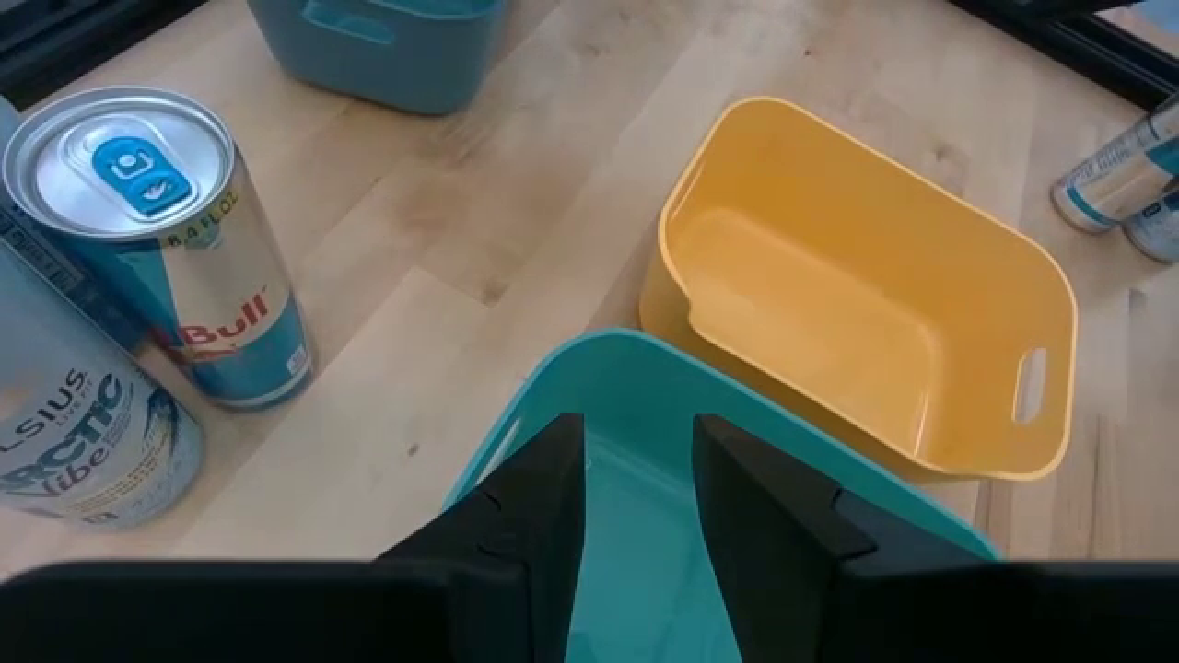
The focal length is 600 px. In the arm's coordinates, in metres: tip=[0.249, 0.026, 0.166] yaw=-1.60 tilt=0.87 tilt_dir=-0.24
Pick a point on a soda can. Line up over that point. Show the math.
Soda can: at (124, 166)
Spot straight below the gripper: (522, 568)
Offset right in the image ~ -0.128 m
Offset up in the image ~ 0.080 m
Image right, in the arm's axes = (cos(yaw), sin(yaw)) = (cos(-1.60), sin(-1.60)) = (-0.029, -1.000)
Image up, in the arm's axes = (-sin(yaw), cos(yaw)) = (1.000, -0.029)
Move = offset right * image right + offset up * image up = -0.128 * (-0.029, -1.000) + 0.080 * (1.000, -0.029) = (0.084, 0.126) m
Goal = tip + move = (0.249, 0.026) + (0.084, 0.126) = (0.333, 0.152) m
Length of the move = sqrt(0.084**2 + 0.126**2) = 0.151 m
Lined up already (within 0.02 m)? 0.151 >= 0.02, so no
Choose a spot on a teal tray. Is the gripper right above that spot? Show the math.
Teal tray: at (616, 376)
Spot straight below the gripper: (522, 568)
Offset right in the image ~ 0.027 m
Offset up in the image ~ 0.068 m
Image right, in the arm's axes = (cos(yaw), sin(yaw)) = (cos(-1.60), sin(-1.60)) = (-0.029, -1.000)
Image up, in the arm's axes = (-sin(yaw), cos(yaw)) = (1.000, -0.029)
Move = offset right * image right + offset up * image up = 0.027 * (-0.029, -1.000) + 0.068 * (1.000, -0.029) = (0.067, -0.029) m
Goal = tip + move = (0.249, 0.026) + (0.067, -0.029) = (0.316, -0.003) m
Length of the move = sqrt(0.067**2 + (-0.029)**2) = 0.073 m
Lined up (within 0.02 m)? 0.073 >= 0.02, so no
